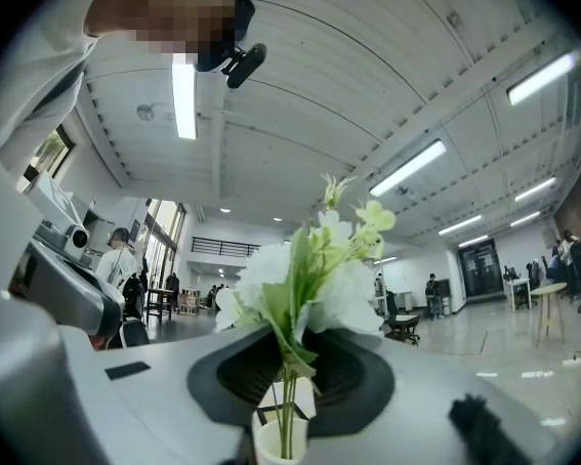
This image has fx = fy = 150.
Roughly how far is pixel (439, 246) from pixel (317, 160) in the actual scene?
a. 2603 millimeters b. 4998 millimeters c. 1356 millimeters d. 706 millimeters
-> b. 4998 millimeters
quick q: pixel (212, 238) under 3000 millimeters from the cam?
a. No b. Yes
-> a. No
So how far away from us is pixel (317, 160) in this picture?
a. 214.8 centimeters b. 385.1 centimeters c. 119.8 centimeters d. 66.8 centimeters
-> a. 214.8 centimeters
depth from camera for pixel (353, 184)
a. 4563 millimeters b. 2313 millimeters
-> b. 2313 millimeters
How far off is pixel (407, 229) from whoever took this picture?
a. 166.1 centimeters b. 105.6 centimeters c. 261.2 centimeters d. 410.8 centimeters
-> d. 410.8 centimeters
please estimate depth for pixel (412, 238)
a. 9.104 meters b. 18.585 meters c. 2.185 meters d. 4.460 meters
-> d. 4.460 meters
